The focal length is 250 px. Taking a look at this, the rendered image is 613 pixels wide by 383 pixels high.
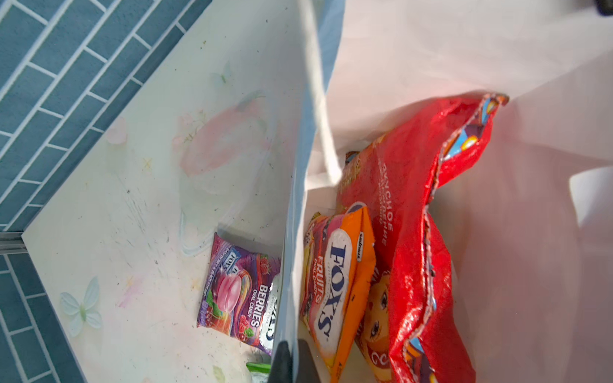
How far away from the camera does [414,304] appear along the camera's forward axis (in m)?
0.14

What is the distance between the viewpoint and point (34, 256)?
1.561ft

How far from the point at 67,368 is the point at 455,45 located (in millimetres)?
732

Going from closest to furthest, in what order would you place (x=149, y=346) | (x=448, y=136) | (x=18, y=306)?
(x=448, y=136) → (x=149, y=346) → (x=18, y=306)

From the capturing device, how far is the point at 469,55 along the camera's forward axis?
0.13 meters

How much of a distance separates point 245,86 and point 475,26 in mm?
352

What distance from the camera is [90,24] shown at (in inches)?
14.33

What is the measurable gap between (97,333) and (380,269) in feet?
1.78

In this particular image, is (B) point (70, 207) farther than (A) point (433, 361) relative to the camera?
Yes

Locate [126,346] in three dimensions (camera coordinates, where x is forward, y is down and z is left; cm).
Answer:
(40.4, 25.6, 31.9)

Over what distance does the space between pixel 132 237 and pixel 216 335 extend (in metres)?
0.22

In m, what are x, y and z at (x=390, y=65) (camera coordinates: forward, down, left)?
(0.136, -0.060, -0.043)

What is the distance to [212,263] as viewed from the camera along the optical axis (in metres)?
0.35

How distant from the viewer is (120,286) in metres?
0.42

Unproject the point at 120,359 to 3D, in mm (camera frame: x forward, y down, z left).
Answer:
(404, 278, 333)

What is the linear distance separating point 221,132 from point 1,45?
11.39 inches

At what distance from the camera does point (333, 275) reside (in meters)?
0.17

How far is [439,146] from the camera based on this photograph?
5.35 inches

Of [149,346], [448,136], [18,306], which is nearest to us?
[448,136]

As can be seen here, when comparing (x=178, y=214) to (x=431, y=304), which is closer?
(x=431, y=304)

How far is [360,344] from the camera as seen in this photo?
17.4 cm

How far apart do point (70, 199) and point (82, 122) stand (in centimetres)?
14.6

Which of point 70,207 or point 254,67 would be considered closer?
point 254,67
